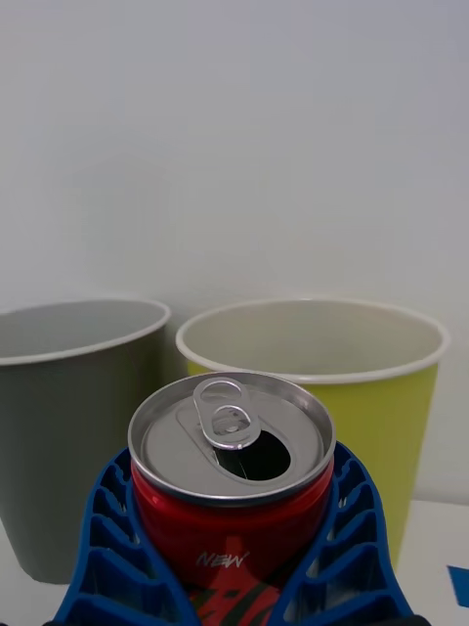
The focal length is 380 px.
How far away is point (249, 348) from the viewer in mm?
390

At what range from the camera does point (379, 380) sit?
217 mm

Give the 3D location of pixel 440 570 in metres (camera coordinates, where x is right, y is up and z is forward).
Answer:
(0.189, -0.234, 0.346)

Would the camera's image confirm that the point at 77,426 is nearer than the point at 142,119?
Yes

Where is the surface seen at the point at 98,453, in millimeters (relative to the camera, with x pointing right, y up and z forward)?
(-113, -116, 318)

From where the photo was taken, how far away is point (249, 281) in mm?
403

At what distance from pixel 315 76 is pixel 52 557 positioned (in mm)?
490

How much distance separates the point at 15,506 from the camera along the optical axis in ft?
1.09

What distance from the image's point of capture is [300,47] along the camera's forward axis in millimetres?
333

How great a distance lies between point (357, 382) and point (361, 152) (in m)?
0.23

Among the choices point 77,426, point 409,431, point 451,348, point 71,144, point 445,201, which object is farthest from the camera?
point 71,144

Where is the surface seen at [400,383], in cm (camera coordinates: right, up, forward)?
(9.8, -4.1, 22.3)

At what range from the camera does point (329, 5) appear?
0.32 m

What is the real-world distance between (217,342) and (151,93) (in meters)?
0.25

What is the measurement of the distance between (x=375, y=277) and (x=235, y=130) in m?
0.20

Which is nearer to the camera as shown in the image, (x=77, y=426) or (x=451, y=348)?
(x=77, y=426)

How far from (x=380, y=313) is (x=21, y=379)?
0.31 metres

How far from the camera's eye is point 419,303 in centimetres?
36.9

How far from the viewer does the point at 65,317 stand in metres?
0.44

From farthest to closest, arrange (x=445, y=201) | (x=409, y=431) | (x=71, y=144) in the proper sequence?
(x=71, y=144)
(x=445, y=201)
(x=409, y=431)

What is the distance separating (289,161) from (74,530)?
1.265 ft

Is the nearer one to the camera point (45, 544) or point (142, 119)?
point (45, 544)

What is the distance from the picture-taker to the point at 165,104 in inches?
14.77
